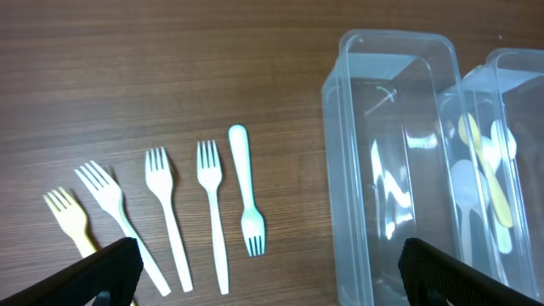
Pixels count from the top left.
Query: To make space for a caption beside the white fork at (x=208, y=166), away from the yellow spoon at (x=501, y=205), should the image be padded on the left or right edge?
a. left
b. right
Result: a. left
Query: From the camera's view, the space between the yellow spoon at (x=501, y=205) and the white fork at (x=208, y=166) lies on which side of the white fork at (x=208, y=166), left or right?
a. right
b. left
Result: a. right
